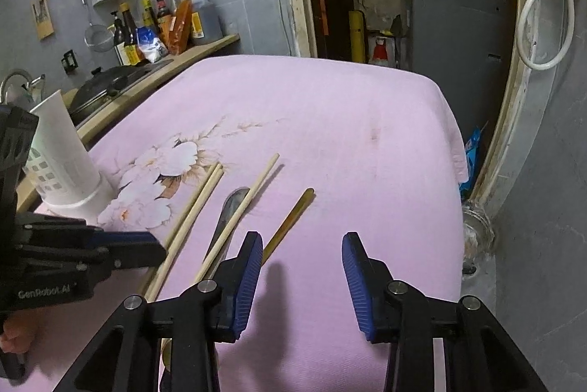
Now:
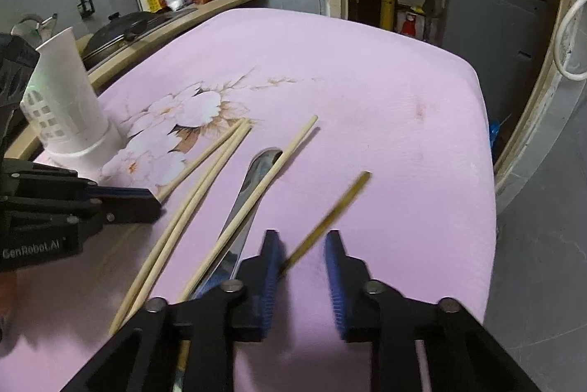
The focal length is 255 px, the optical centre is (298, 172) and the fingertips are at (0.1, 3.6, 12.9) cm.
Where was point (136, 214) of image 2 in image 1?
[142, 260]
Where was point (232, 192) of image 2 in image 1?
[211, 229]
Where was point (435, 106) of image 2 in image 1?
[390, 128]
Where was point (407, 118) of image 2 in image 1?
[363, 143]
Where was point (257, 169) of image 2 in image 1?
[231, 207]
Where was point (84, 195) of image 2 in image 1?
[92, 242]
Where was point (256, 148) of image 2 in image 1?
[229, 189]
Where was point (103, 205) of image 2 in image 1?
[110, 253]
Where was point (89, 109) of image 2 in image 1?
[84, 165]
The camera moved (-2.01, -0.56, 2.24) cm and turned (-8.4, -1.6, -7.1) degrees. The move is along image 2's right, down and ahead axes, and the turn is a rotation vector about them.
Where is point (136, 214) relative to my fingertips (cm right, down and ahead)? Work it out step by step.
In image 1: (142, 260)
Lens distortion: too large to triangulate
Estimated depth ≈ 13.8 cm
Right of the camera ≈ -10.4 cm
Down from the camera ≈ 2.7 cm
From the fingertips = (right, down, depth) - fingertips = (-10.4, 2.7, 13.8) - (0.1, 3.6, 12.9) = (-10.5, -0.9, 0.9) cm
Between the fingers? no
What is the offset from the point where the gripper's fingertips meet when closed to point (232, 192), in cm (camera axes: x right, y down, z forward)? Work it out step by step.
In image 1: (211, 229)
Lens distortion: too large to triangulate
Estimated depth ≈ 15.9 cm
Right of the camera = (x - centre x) * depth / focal length = (232 - 298) * 15.9 / 255 = -4.1 cm
Down from the camera = (y - centre y) * depth / focal length = (192 - 172) * 15.9 / 255 = 1.2 cm
From the fingertips = (right, down, depth) - fingertips = (-4.1, 1.2, 15.9) - (0.1, 3.6, 12.9) = (-4.2, -2.4, 3.0) cm
Between the fingers? no
